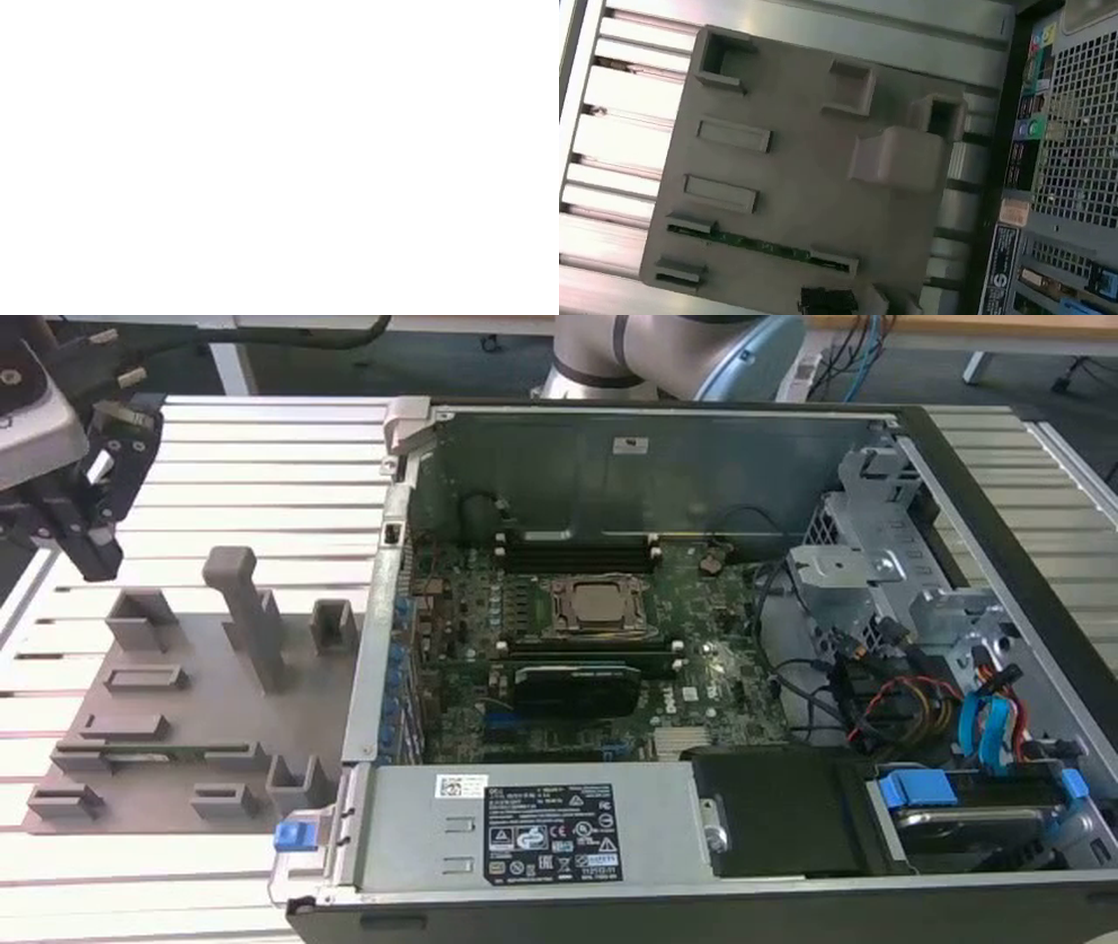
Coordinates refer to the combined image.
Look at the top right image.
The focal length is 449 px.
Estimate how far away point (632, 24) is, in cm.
35.7
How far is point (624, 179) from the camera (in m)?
0.351
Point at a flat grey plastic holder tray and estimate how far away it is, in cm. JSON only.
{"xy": [779, 114], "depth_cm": 34.8}
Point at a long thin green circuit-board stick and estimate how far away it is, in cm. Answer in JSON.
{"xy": [761, 247], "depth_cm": 34.0}
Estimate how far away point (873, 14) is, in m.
0.361
